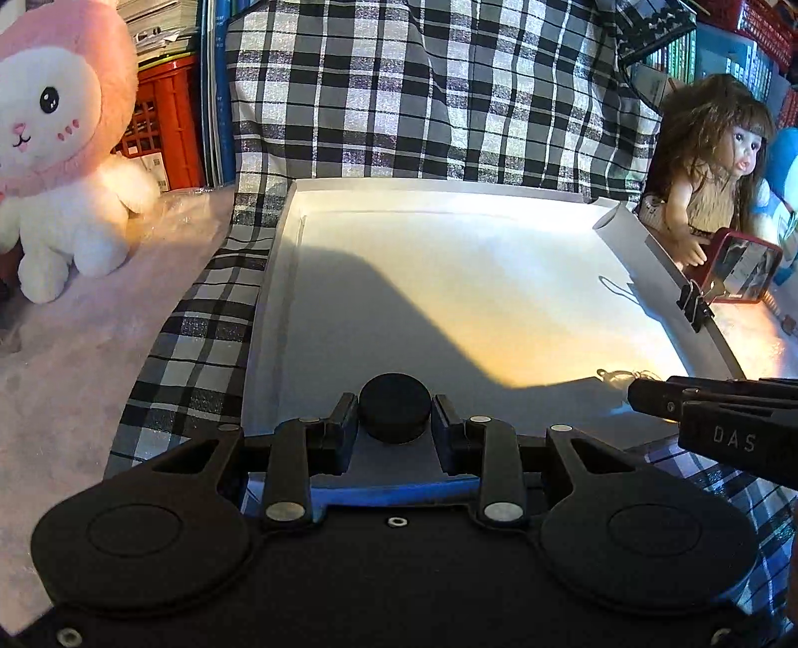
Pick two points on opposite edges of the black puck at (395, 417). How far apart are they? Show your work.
Physical span: about 3.2 cm
Edge pixels: (395, 373), (395, 444)
Span in pixels = 444 - 373 = 71 px
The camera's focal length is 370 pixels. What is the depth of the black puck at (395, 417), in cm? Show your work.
Depth = focal length * physical span / span in pixels = 370 * 3.2 / 71 = 16.7 cm
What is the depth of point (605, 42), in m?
0.234
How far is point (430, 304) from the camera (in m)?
0.230
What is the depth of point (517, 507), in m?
0.060
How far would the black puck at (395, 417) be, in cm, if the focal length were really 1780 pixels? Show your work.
Depth = focal length * physical span / span in pixels = 1780 * 3.2 / 71 = 80.2 cm
